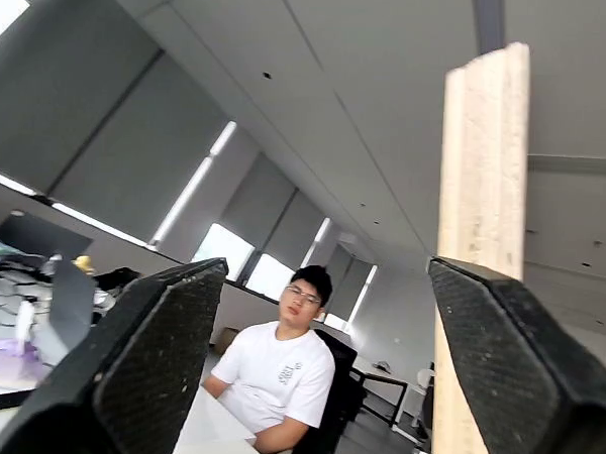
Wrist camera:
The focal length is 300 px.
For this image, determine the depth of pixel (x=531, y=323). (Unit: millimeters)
Pixel (x=531, y=323) lies at roughly 57 mm from the camera.
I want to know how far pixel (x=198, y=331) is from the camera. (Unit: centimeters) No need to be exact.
The range from the camera to pixel (x=198, y=331) is 8 cm.
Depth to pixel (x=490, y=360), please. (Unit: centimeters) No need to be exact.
Looking through the camera, pixel (x=490, y=360) is about 6 cm away.
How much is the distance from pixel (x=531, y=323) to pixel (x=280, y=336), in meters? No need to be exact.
Straight-line distance, pixel (x=531, y=323) to pixel (x=280, y=336): 1.21 m.
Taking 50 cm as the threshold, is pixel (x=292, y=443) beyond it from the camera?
yes
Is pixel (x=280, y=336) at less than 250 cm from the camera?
yes
